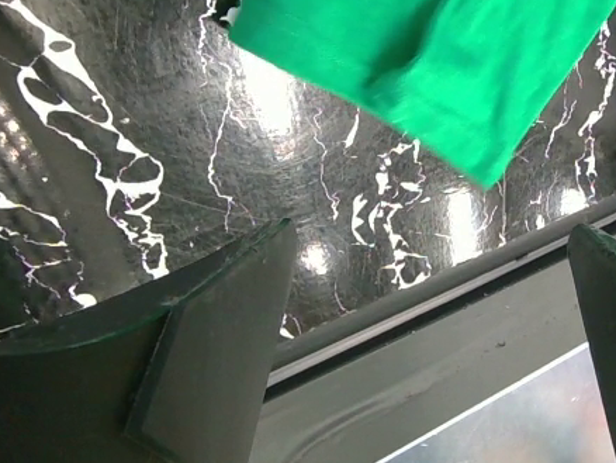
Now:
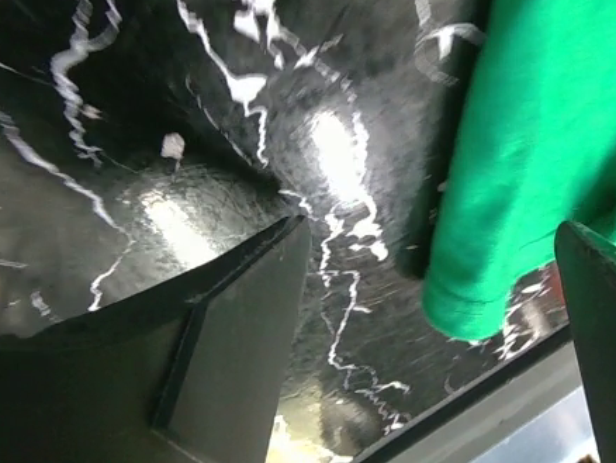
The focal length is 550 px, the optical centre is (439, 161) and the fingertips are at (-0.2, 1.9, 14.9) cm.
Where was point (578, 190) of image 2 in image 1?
[393, 24]
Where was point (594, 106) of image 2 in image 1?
out of view
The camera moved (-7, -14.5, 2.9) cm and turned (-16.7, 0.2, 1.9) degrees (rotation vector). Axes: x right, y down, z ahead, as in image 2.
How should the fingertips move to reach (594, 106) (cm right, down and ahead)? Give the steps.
Same point in image 1: out of view, so can't triangulate
Depth by eye ≈ 19.0 cm
Right of the camera = (x - centre x) · depth / focal length = (594 - 439) · 19.0 / 550 = 5.4 cm
Down from the camera = (y - centre y) · depth / focal length = (106 - 161) · 19.0 / 550 = -1.9 cm
Offset = (right, down, depth) - fingertips = (5.4, -1.9, 19.0) - (-0.2, 1.9, 14.9) = (5.6, -3.8, 4.1) cm
If I closed now, would that point be between the fingertips? no
